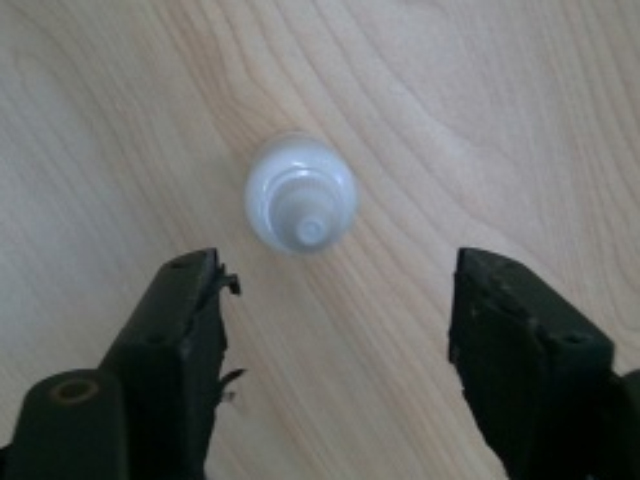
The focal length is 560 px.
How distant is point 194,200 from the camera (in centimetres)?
19.6

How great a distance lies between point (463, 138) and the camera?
0.199 metres

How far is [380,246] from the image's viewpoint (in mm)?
207

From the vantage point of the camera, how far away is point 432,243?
208 mm

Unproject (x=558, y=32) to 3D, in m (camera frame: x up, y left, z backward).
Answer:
(0.069, -0.079, -0.192)

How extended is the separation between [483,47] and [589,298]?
0.339 feet

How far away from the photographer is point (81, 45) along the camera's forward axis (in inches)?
7.08

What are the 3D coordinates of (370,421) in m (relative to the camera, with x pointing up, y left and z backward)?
(-0.074, -0.020, -0.226)

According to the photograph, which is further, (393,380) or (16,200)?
(393,380)

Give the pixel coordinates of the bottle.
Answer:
(300, 194)

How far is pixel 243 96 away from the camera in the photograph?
0.189 metres

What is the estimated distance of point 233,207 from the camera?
7.80 inches

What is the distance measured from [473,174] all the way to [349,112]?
0.162 feet

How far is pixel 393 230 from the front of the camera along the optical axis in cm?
20.6

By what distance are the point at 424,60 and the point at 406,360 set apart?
0.111m

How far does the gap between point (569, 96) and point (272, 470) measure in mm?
182

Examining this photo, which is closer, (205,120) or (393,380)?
(205,120)
